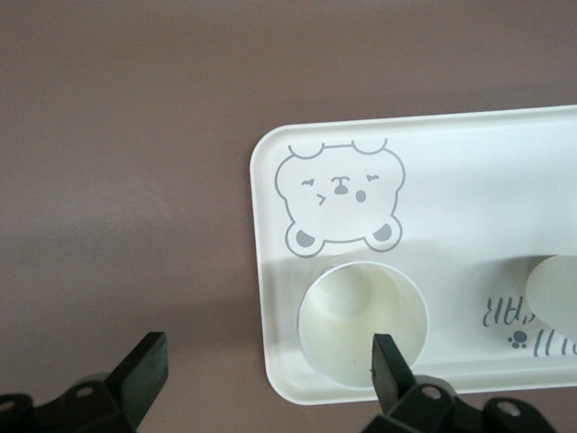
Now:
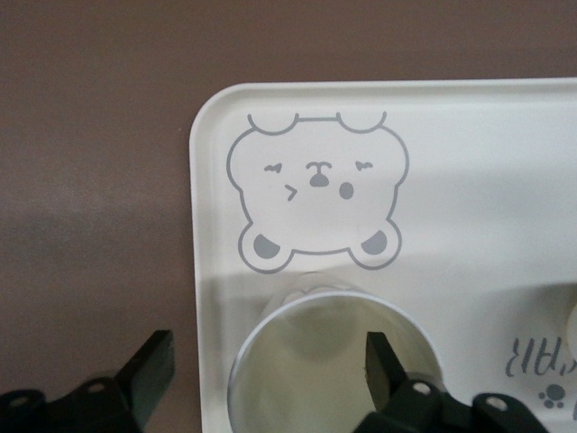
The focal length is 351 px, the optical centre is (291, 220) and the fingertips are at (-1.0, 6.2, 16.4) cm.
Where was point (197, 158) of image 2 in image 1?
[256, 178]
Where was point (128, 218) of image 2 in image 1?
[205, 222]
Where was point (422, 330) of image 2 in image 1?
[420, 294]
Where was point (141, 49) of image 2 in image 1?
[212, 102]
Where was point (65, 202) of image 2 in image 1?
[160, 213]
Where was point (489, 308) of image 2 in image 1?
[469, 276]
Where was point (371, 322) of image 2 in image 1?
[384, 289]
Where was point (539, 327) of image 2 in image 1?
[506, 289]
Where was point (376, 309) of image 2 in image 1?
[385, 279]
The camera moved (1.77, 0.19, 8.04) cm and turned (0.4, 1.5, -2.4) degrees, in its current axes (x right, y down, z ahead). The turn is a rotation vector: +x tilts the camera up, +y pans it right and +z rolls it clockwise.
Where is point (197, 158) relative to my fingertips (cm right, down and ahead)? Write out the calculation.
Same point in image 1: (256, 178)
Lens distortion: small
With the camera's turn undone = (256, 178) rotated by (-0.4, -1.5, 2.4) degrees = (248, 179)
Parallax in x = 248 − 197 = 51 px
Pixels from centre = 248 − 291 = -43 px
Depth = (focal length × move right − pixels from centre × move ahead) / parallax = (351 × 1.77 − (-43) × 8.04) / 51 = (621.27 − (-345.72)) / 51 = 966.99 / 51 = 19.0 cm
Right of the camera = (x − centre x) × depth / focal length = (197 − 291) × 19.0 / 351 = -5.1 cm
Down from the camera = (y − centre y) × depth / focal length = (158 − 220) × 19.0 / 351 = -3.4 cm
Offset = (right, down, depth) − fingertips = (-5.1, -3.4, 19.0) − (-1.0, 6.2, 16.4) = (-4.1, -9.6, 2.6) cm
If I closed now, would that point be between the fingertips? no
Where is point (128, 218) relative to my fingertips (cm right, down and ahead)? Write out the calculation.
Same point in image 1: (205, 222)
Lens distortion: small
With the camera's turn undone = (205, 222) rotated by (-0.4, -1.5, 2.4) degrees = (195, 221)
Parallax in x = 195 − 128 = 67 px
Pixels from centre = 195 − 291 = -96 px
Depth = (focal length × move right − pixels from centre × move ahead) / parallax = (351 × 1.77 − (-96) × 8.04) / 67 = (621.27 − (-771.84)) / 67 = 1393.11 / 67 = 20.8 cm
Right of the camera = (x − centre x) × depth / focal length = (128 − 291) × 20.8 / 351 = -9.7 cm
Down from the camera = (y − centre y) × depth / focal length = (218 − 220) × 20.8 / 351 = -0.1 cm
Offset = (right, down, depth) − fingertips = (-9.7, -0.1, 20.8) − (-1.0, 6.2, 16.4) = (-8.7, -6.3, 4.4) cm
If I closed now, would that point be between the fingertips? no
